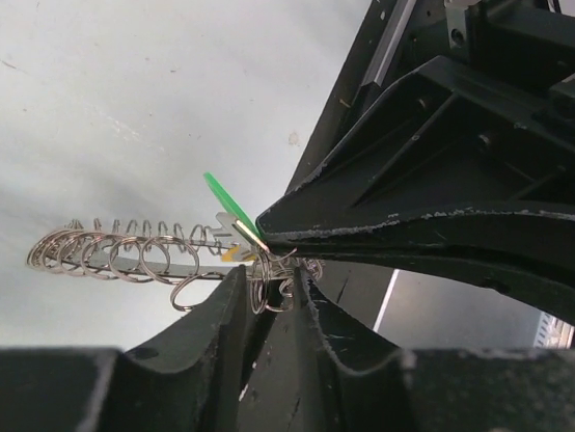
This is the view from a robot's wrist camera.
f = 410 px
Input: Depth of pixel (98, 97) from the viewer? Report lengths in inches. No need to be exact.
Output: roughly 11 inches
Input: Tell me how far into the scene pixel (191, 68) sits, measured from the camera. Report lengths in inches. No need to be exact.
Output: roughly 13 inches
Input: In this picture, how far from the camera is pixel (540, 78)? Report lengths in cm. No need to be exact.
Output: roughly 12 centimetres
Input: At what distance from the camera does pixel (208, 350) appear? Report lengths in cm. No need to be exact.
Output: roughly 8 centimetres
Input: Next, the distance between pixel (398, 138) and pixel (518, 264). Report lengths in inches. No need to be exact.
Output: roughly 2 inches
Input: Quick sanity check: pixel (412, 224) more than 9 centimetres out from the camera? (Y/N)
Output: Y
